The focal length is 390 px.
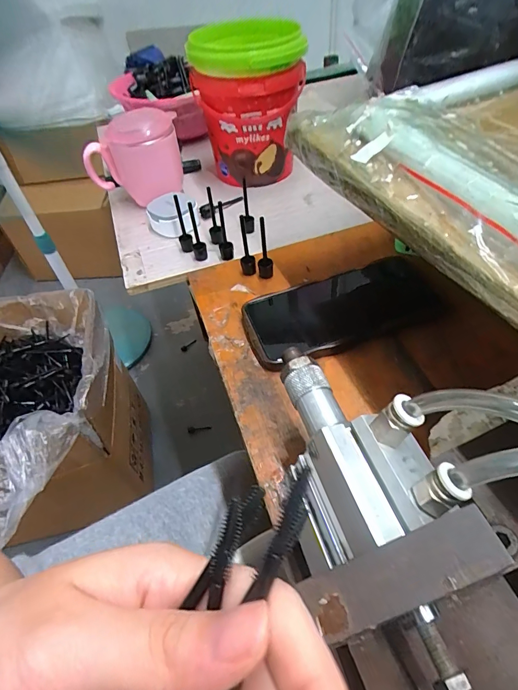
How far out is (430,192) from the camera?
204mm

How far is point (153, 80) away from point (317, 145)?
0.448m

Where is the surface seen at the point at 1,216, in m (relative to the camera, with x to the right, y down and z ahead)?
(-0.908, -0.454, 1.360)

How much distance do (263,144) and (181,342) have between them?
0.884 meters

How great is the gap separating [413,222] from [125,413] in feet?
2.582

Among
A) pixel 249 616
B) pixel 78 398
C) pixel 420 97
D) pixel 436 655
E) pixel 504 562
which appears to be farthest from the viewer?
pixel 78 398

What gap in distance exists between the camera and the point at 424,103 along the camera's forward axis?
0.265 metres

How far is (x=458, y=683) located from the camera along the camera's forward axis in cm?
13.3

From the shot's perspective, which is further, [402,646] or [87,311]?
[87,311]

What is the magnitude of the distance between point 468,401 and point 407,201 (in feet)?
0.386

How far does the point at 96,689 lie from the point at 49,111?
1.707m

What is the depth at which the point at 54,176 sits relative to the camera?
53.78 inches

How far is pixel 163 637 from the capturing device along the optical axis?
3.79 inches

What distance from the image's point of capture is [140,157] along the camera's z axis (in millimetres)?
448

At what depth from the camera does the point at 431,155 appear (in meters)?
0.212

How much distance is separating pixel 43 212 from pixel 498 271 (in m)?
1.584

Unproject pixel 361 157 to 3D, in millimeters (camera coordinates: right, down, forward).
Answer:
(65, -119, 244)

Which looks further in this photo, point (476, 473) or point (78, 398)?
point (78, 398)

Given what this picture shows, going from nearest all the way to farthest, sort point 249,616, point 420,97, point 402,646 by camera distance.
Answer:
point 249,616 < point 402,646 < point 420,97

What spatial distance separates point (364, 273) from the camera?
47.6cm

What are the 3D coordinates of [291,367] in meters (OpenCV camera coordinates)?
(0.019, 0.013, 0.221)

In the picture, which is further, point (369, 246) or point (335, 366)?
point (369, 246)

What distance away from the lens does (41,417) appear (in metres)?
0.620
